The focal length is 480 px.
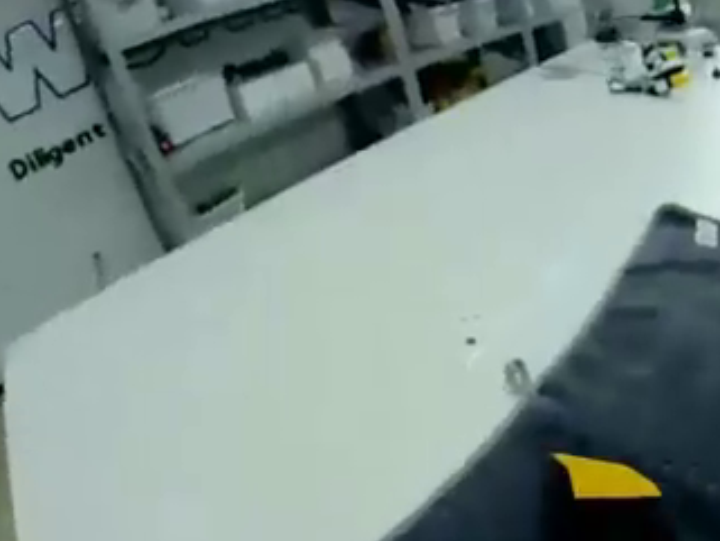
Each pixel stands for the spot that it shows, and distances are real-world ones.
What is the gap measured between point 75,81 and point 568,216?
2306 mm

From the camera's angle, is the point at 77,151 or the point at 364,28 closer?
the point at 77,151

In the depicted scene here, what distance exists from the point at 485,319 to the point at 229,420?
0.274 m

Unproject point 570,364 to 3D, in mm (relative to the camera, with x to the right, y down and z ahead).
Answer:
(189, 81, 387)

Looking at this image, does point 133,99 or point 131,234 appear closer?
point 133,99

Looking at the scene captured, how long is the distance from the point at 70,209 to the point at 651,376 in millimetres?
2449

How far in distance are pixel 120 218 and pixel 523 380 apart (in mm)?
2365

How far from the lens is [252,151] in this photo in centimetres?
265.0

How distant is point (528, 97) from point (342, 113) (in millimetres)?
2025

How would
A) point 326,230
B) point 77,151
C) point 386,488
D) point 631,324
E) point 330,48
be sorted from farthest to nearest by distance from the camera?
1. point 330,48
2. point 77,151
3. point 326,230
4. point 631,324
5. point 386,488

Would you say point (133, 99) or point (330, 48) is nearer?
point (133, 99)

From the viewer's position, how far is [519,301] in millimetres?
493

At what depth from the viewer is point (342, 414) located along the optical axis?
41.5 centimetres

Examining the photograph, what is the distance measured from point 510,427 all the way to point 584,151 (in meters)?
0.622

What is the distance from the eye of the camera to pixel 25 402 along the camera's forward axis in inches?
19.96

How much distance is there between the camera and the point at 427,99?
121.60 inches

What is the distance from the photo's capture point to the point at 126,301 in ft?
2.315

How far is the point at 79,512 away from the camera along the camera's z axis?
1.133ft

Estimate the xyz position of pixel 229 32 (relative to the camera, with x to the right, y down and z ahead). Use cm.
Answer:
(-69.4, -137.1, 241.7)

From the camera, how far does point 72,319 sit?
2.257 ft

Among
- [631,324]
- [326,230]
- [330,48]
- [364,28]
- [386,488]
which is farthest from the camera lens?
[364,28]

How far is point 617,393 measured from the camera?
346 mm

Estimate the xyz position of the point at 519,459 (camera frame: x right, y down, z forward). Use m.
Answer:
(0.126, 0.139, 0.327)
